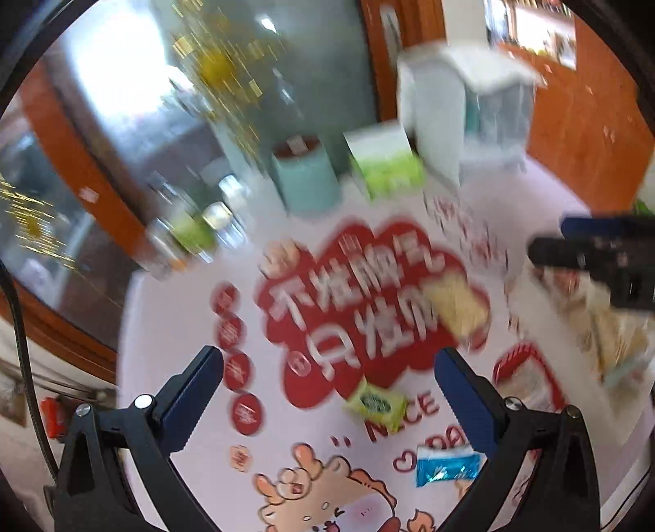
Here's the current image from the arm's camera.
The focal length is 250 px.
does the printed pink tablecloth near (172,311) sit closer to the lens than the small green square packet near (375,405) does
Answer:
no
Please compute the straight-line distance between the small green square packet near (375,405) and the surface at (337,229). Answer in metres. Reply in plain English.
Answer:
Straight-line distance, the small green square packet near (375,405) to the surface at (337,229): 0.303 metres.
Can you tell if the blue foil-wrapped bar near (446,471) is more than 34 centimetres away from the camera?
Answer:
no
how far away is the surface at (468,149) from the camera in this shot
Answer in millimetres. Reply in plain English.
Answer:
The distance between the lens and the surface at (468,149) is 350 millimetres.
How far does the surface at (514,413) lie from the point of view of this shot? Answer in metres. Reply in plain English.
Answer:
The depth of the surface at (514,413) is 0.056 metres.
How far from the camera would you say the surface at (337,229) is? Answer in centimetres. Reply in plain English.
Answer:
The surface at (337,229) sits 45.1 centimetres from the camera.
